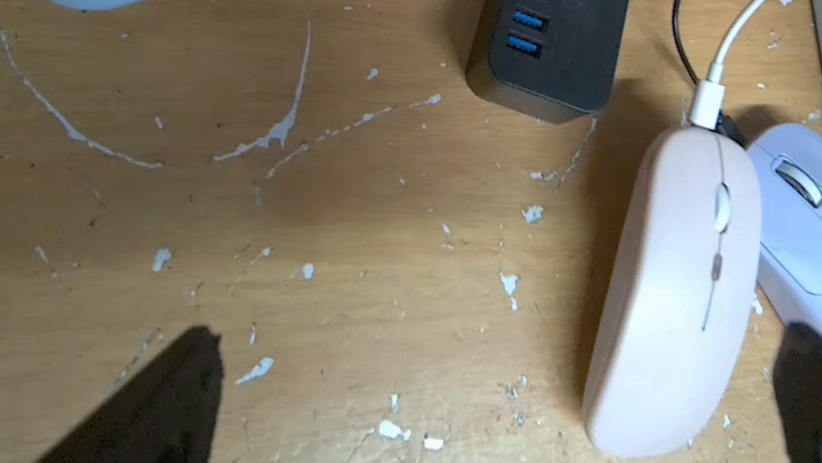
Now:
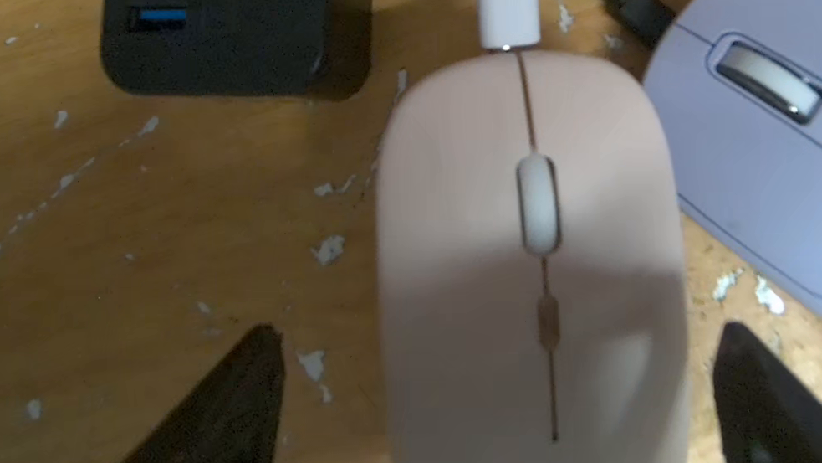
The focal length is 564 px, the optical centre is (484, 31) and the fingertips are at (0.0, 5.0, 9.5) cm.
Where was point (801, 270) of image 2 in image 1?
[800, 276]
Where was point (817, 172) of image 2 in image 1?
[818, 231]
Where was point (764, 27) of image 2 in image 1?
[798, 158]
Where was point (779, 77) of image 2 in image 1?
[808, 183]
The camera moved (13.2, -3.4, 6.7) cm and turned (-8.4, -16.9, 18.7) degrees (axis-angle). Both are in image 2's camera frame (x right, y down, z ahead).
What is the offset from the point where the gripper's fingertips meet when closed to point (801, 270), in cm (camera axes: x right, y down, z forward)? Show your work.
In image 1: (800, 276)
Lens distortion: small
With the camera's turn undone = (800, 276) rotated by (8.4, 16.9, -18.7) degrees = (1116, 68)
Parallax in x = 1116 - 801 = 315 px
Pixels from centre = 1116 - 484 = 632 px
Depth = (focal length * move right - pixels from centre * move ahead) / parallax = (564 * 13.2 - 632 * 6.7) / 315 = (7444.8 - 4234.4) / 315 = 3210.4 / 315 = 10.2 cm
Right of the camera ~ 5.7 cm
Down from the camera ~ 4.0 cm
From the fingertips = (right, down, depth) - fingertips = (5.7, 4.0, 10.2) - (0.0, 5.0, 9.5) = (5.7, -1.0, 0.7) cm
If I closed now, would that point be between the fingertips? no
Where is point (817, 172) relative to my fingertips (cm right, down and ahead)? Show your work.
In image 1: (818, 231)
Lens distortion: small
With the camera's turn undone = (818, 231) rotated by (8.4, 16.9, -18.7) degrees = (1132, 10)
Parallax in x = 1132 - 817 = 315 px
Pixels from centre = 1132 - 484 = 648 px
Depth = (focal length * move right - pixels from centre * move ahead) / parallax = (564 * 13.2 - 648 * 6.7) / 315 = (7444.8 - 4341.6) / 315 = 3103.2 / 315 = 9.9 cm
Right of the camera ~ 5.8 cm
Down from the camera ~ 2.3 cm
From the fingertips = (right, down, depth) - fingertips = (5.8, 2.3, 9.9) - (0.0, 5.0, 9.5) = (5.8, -2.7, 0.4) cm
If I closed now, would that point be between the fingertips? no
